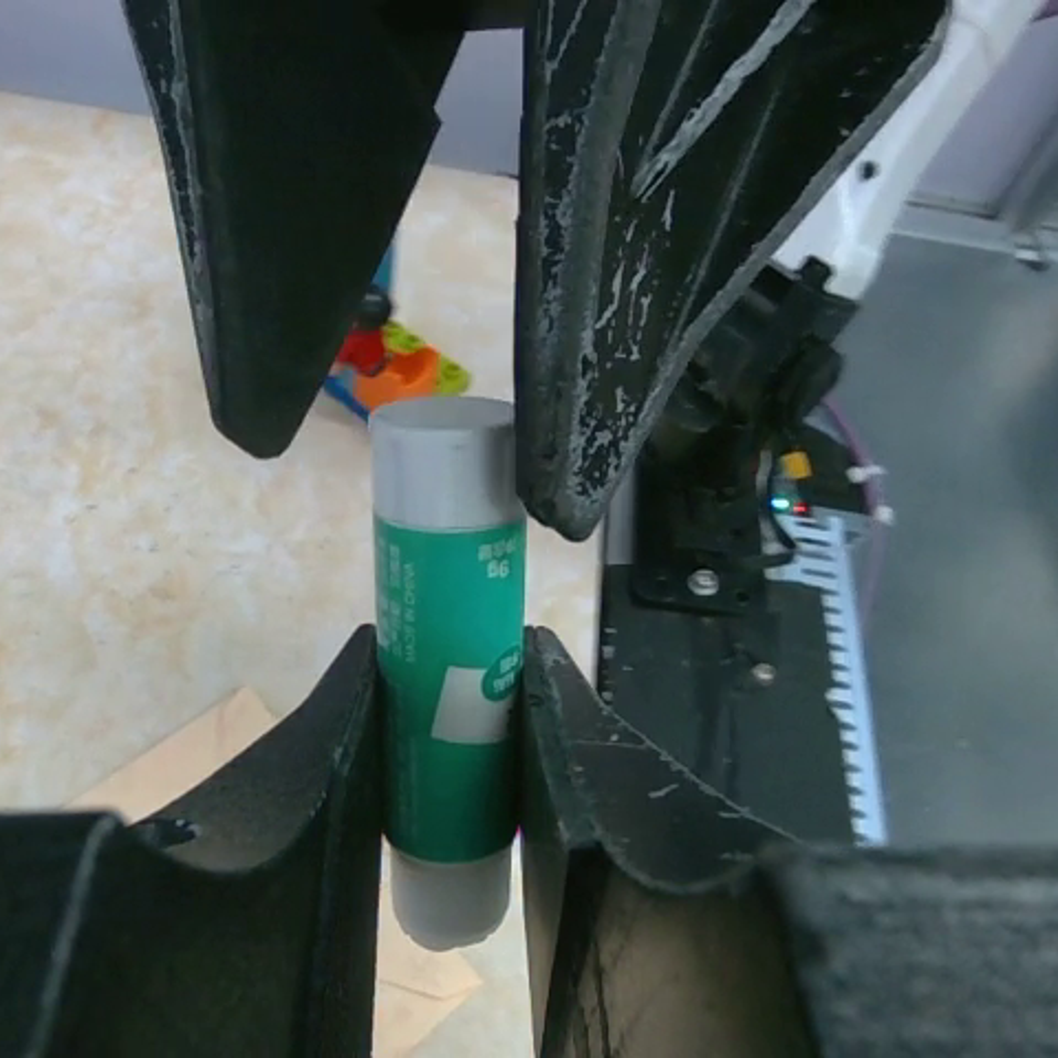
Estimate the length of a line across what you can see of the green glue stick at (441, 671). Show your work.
Real size ≈ 1.8 cm
Opposite edges: (380, 673), (521, 670)
Size in pixels = √((521 − 380)² + (673 − 670)²) = 141 px
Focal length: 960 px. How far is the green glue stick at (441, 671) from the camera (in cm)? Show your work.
Distance = focal length × real size / size in pixels = 960 × 1.8 / 141 = 12.3 cm
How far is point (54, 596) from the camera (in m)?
0.448
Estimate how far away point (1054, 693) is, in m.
0.474
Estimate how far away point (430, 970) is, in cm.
37.0
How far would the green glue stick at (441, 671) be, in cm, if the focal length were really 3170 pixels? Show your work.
Distance = focal length × real size / size in pixels = 3170 × 1.8 / 141 = 40.5 cm
